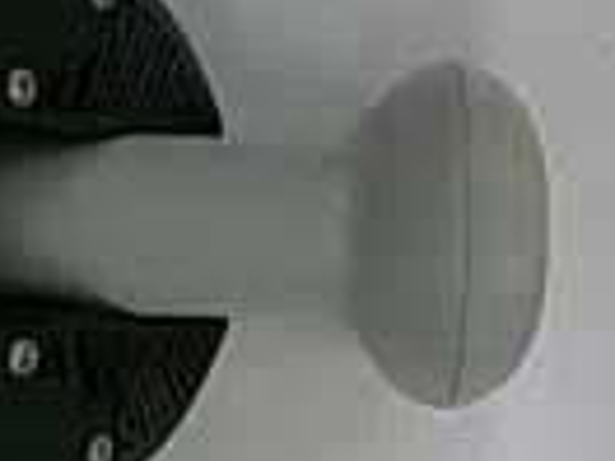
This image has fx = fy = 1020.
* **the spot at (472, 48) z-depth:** 276 mm
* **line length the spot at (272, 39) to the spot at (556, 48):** 88 mm
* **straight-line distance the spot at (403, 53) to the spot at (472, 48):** 22 mm
